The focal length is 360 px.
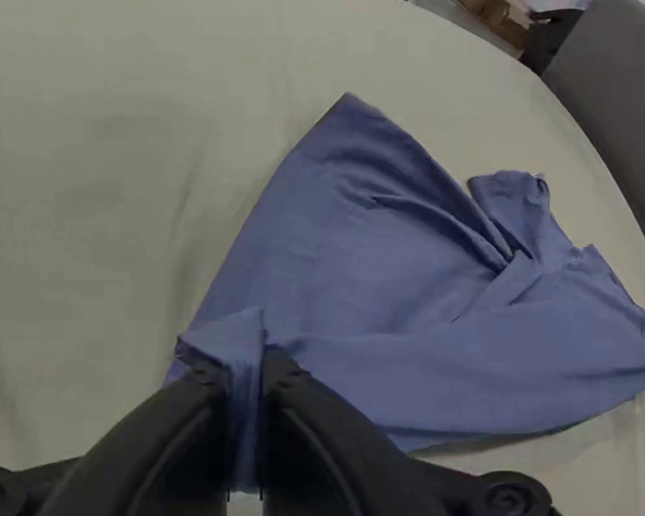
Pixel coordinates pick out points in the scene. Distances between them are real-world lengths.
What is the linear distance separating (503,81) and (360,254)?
2.924ft

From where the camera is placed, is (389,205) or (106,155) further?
(389,205)

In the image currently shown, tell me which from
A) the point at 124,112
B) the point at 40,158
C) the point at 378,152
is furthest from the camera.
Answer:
the point at 378,152

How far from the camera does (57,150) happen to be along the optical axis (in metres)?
0.243

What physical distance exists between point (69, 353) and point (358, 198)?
275 mm

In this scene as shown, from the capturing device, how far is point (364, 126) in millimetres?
384

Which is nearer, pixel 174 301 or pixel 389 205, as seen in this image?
pixel 174 301

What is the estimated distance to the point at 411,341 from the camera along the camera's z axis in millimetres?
268

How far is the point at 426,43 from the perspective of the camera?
760mm

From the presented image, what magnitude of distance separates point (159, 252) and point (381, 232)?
178 millimetres

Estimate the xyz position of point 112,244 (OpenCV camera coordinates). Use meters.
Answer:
(-0.152, -0.006, 0.232)

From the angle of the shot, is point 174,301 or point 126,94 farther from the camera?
point 126,94

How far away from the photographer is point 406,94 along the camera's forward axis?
1.760ft

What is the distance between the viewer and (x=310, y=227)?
302 mm

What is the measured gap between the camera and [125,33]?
35.6 centimetres

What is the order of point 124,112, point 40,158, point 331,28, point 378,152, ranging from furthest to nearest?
point 331,28, point 378,152, point 124,112, point 40,158

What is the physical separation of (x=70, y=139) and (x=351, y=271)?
26.7 centimetres

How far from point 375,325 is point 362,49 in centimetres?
52.7

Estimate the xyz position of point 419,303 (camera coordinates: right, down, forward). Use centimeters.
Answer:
(7.6, 3.6, 27.9)

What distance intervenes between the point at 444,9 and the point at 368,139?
4.764 metres

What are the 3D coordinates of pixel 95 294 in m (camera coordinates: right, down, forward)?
(-0.151, 0.030, 0.211)

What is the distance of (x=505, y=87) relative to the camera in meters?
0.829

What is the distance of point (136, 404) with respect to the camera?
0.193m
